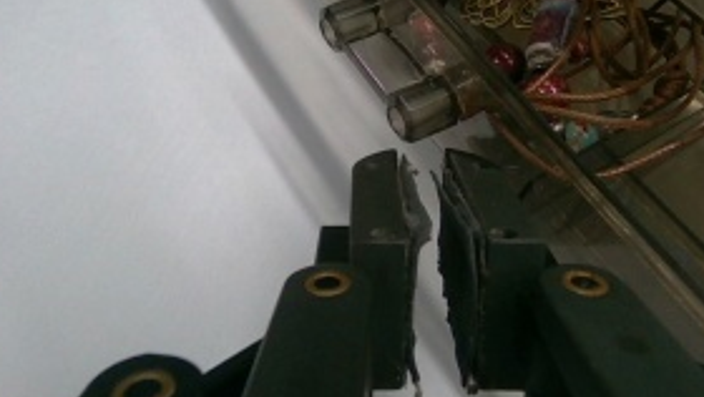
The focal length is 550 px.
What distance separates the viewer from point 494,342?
0.08m

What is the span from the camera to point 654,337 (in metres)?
0.06

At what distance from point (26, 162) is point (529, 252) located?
143mm

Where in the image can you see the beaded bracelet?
(544, 3)

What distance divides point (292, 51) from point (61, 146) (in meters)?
0.07

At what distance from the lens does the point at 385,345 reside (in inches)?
3.10

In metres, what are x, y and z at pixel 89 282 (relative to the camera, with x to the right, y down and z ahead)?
(-0.066, 0.021, 0.141)

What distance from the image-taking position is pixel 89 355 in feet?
0.43

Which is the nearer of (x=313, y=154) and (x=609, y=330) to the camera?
(x=609, y=330)

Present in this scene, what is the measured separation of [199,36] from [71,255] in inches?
3.12

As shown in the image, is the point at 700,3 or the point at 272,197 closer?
the point at 700,3

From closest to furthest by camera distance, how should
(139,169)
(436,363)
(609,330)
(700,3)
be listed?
1. (609,330)
2. (700,3)
3. (436,363)
4. (139,169)

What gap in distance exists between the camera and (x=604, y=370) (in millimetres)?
56

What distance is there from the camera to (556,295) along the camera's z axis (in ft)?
0.22

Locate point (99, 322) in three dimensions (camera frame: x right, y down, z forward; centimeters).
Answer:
(-6.1, 3.0, 13.6)

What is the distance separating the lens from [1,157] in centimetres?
15.7

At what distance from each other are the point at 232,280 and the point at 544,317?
3.60 inches

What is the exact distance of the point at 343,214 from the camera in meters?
0.15
